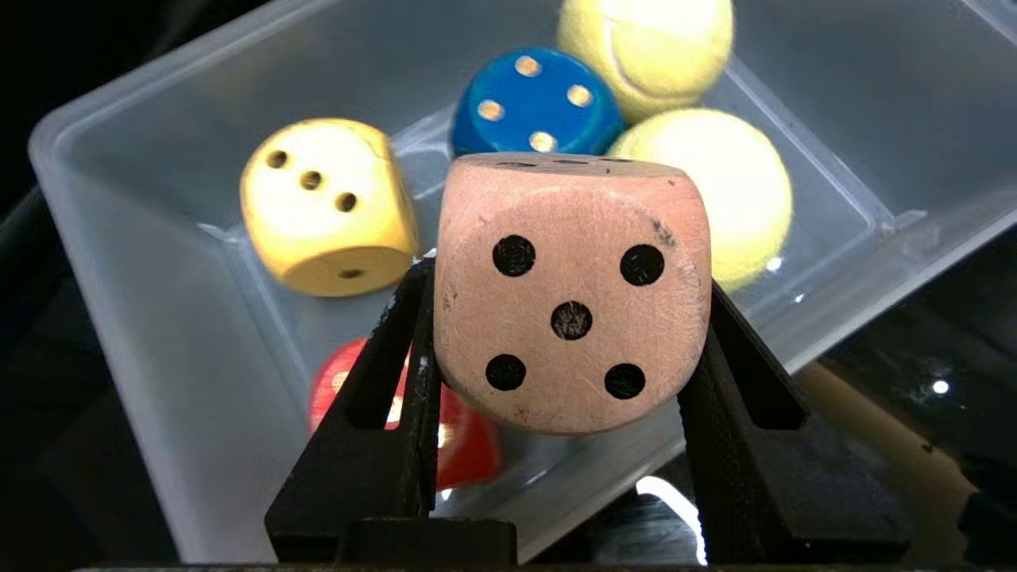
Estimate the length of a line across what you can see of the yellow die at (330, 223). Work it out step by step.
Physical size ≈ 6.5 cm
Endpoints: (295, 124), (357, 295)
Apparent size = √((357 − 295)² + (295 − 124)²) = 182 px
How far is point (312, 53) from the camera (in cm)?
17.2
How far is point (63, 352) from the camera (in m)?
0.20
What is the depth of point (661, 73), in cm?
15.8
